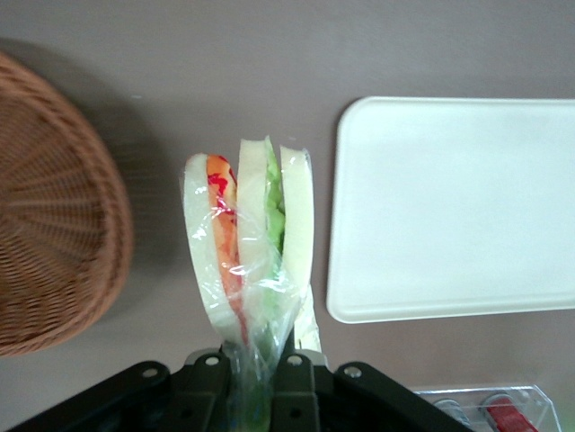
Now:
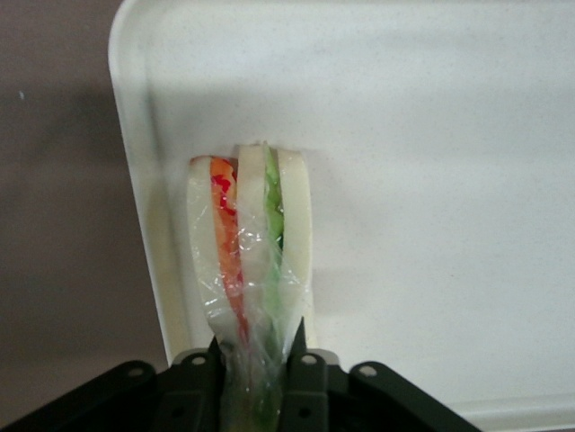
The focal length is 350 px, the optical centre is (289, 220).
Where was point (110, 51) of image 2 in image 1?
[341, 122]
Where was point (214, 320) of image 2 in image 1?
moved
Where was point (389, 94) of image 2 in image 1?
[443, 140]
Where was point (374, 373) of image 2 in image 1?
on the gripper
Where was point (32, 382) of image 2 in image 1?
hidden
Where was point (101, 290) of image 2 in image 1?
hidden
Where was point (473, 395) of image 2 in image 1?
[471, 293]
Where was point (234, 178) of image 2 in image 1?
moved
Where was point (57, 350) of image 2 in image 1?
hidden
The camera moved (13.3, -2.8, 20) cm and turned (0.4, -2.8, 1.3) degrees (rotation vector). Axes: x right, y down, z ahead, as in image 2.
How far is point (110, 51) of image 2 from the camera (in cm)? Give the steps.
In image 1: (341, 122)
Lens distortion: small
Without the rotation = (341, 122) rotated by (-0.4, 2.8, -1.3) degrees = (356, 122)
Disparity in x = 356 − 110 = 246 px
Pixels from centre = 356 − 289 = 67 px
Depth = (focal length × move right − pixels from centre × move ahead) ÷ disparity = (350 × 13.3 − 67 × 20) ÷ 246 = (4655 − 1340) ÷ 246 = 3315 ÷ 246 = 13.5 cm
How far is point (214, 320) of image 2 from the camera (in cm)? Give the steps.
In image 1: it moved, so can't triangulate
Depth by eye ≈ 12.1 cm
